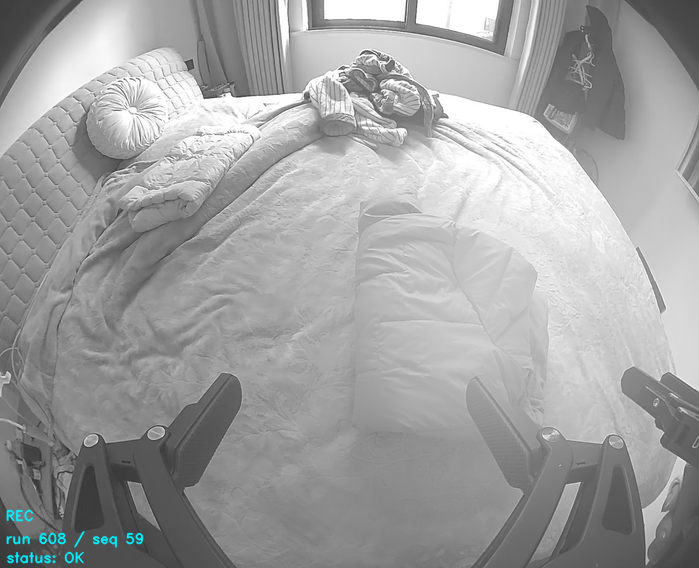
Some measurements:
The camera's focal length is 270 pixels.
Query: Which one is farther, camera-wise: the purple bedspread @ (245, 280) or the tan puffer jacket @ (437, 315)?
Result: The purple bedspread
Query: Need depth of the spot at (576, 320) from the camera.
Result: 38.0 centimetres
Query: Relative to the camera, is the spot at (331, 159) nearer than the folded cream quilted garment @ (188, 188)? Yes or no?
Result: No
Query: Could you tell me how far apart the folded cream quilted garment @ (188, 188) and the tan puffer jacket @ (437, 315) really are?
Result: 52.8 centimetres
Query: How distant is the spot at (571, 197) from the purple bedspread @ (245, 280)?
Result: 103.2 centimetres
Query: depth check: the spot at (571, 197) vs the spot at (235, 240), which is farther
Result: The spot at (571, 197)
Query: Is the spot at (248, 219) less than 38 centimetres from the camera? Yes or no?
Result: No
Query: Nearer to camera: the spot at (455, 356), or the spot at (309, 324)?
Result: The spot at (455, 356)
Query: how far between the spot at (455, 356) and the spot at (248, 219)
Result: 50.7 centimetres
